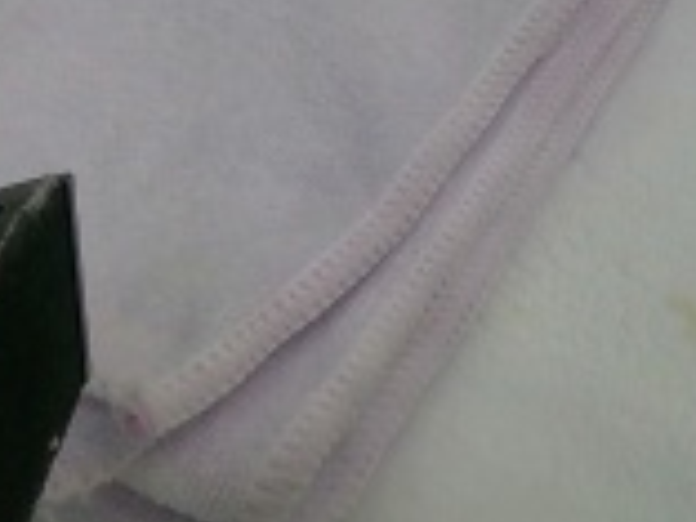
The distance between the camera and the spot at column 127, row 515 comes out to 14.0 cm.
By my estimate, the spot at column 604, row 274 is 18.4 cm from the camera.
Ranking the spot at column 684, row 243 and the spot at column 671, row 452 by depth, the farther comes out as the spot at column 684, row 243.
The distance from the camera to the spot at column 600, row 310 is 17.9 cm.
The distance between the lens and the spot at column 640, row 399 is 16.8 cm.
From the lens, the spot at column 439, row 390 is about 16.7 cm away.
